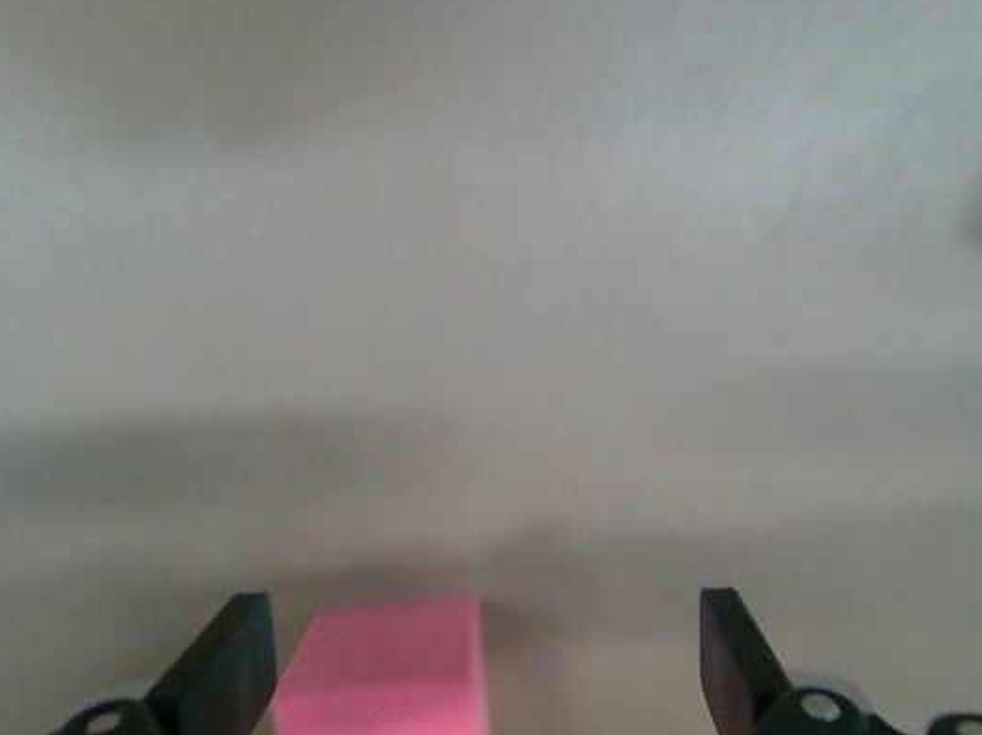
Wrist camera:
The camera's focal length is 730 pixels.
Lateral offset, tool tip to the matte pink cube @ column 389, row 691?
That's 3.1 cm to the left.

How far must the jaws travel forward to reach the level of the matte pink cube @ column 389, row 691?
Close to 3.7 cm.

In the wrist camera, up or down from the end effector centerline, how far is the matte pink cube @ column 389, row 691?
That's 4.7 cm down, gripper frame.

